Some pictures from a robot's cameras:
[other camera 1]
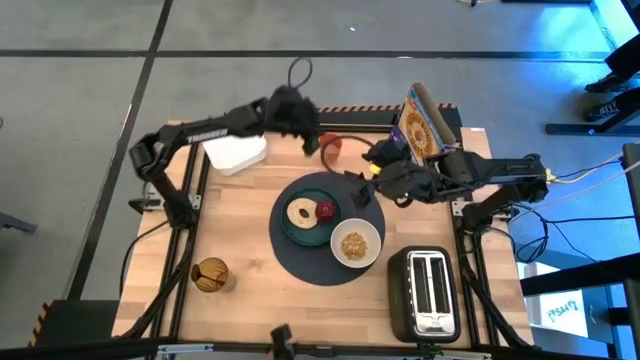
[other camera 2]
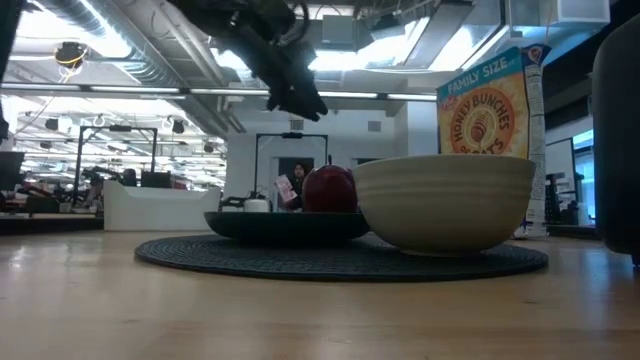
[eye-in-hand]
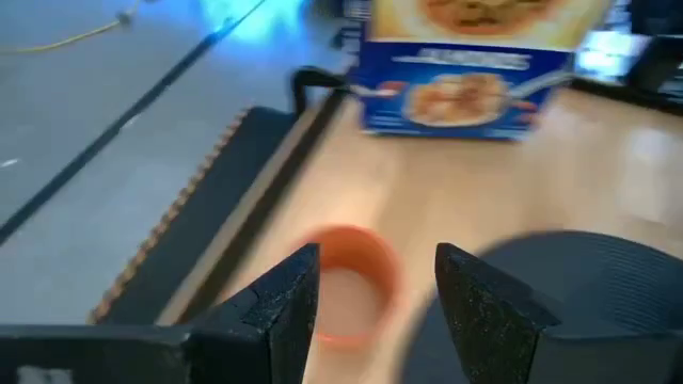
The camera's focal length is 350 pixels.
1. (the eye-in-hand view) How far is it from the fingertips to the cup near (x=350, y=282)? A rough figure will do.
225 mm
